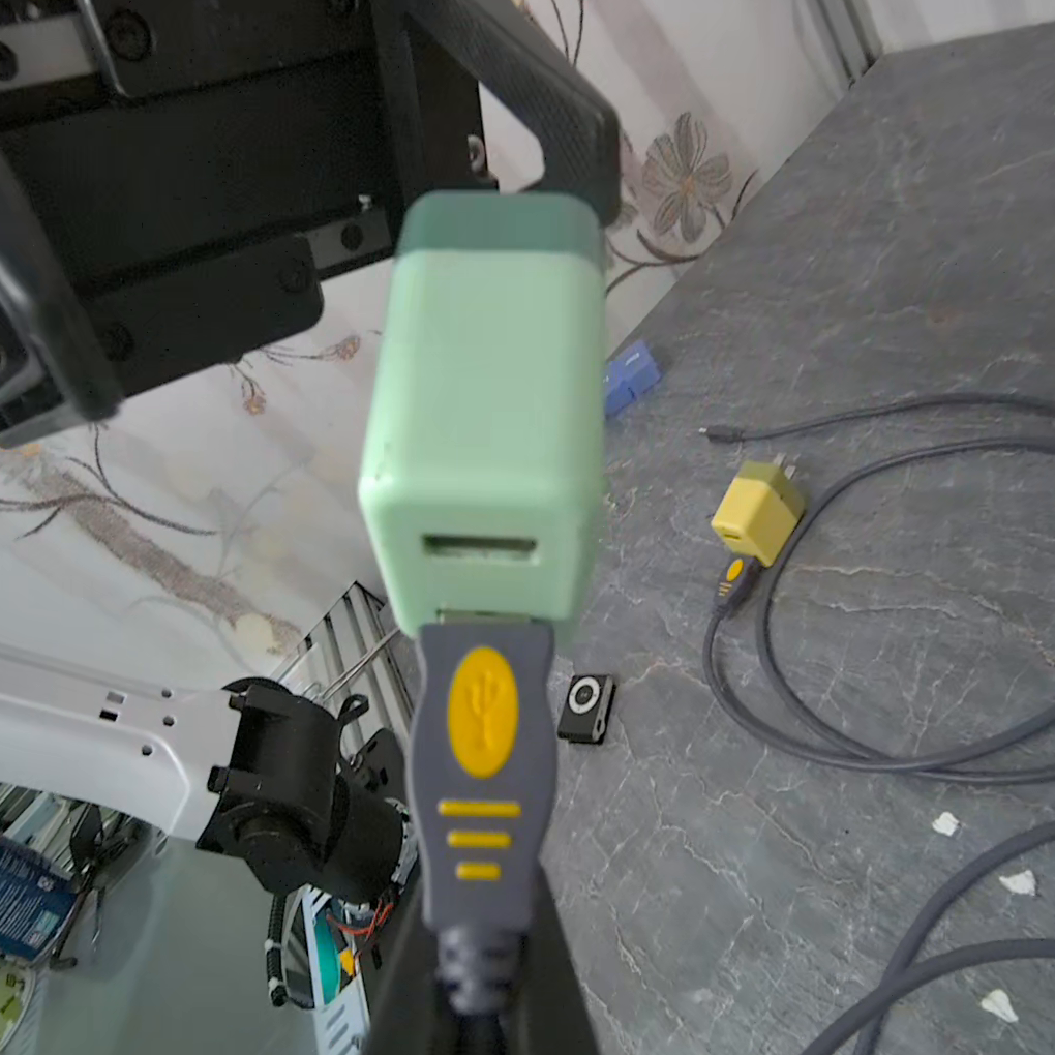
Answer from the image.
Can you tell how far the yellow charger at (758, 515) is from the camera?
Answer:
40.3 centimeters
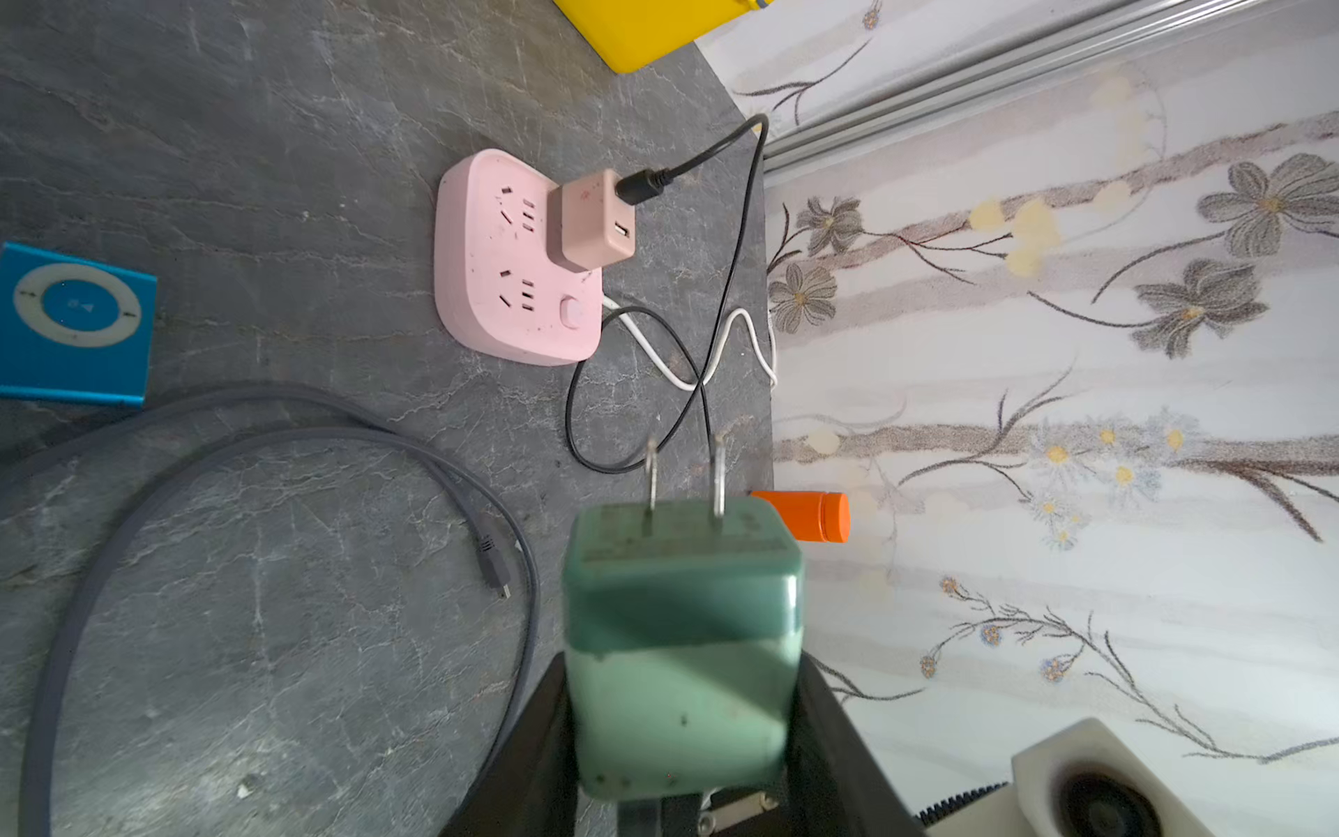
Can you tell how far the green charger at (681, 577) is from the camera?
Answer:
7.1 centimeters
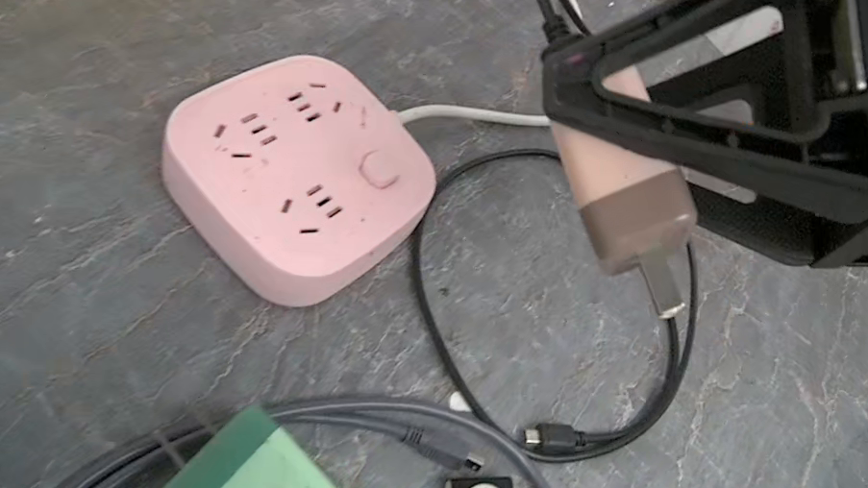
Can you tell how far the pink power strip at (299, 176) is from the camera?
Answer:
27.9 centimeters
